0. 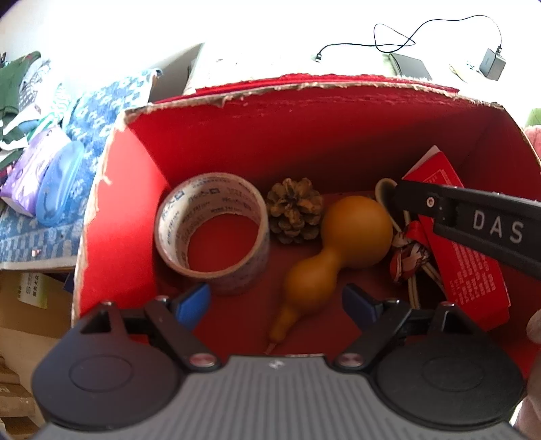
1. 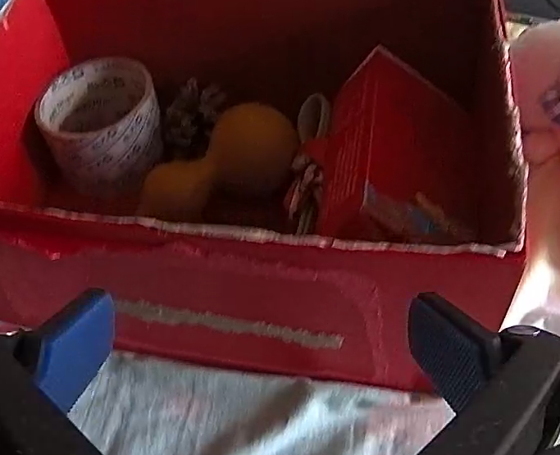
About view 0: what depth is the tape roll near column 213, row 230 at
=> Around 22.4 centimeters.
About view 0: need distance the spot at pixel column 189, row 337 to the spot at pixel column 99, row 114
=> Around 49.1 centimeters.
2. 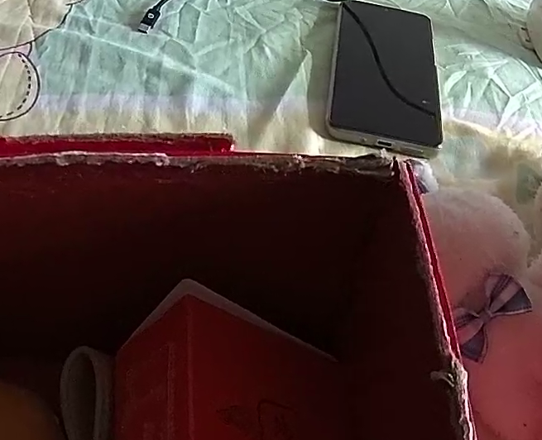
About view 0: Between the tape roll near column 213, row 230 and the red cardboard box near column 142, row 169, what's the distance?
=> Around 9.2 centimeters.
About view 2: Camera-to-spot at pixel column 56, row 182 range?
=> Around 17.5 centimeters.
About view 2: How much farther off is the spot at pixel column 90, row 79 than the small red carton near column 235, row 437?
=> Around 21.9 centimeters.
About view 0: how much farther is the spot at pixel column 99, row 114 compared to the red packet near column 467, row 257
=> Around 22.4 centimeters.
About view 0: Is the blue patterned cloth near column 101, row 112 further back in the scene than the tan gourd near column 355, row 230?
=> Yes.
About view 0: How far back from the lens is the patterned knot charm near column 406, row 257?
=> Around 17.2 centimeters.
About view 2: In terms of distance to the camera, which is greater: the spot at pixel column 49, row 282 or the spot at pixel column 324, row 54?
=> The spot at pixel column 324, row 54.
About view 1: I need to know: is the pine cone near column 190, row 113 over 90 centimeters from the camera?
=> No.
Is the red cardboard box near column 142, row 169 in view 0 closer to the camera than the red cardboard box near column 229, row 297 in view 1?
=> Yes.
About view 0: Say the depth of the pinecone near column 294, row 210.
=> Around 19.1 centimeters.
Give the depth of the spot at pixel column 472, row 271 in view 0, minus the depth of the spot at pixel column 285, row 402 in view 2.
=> -7.4 centimeters.
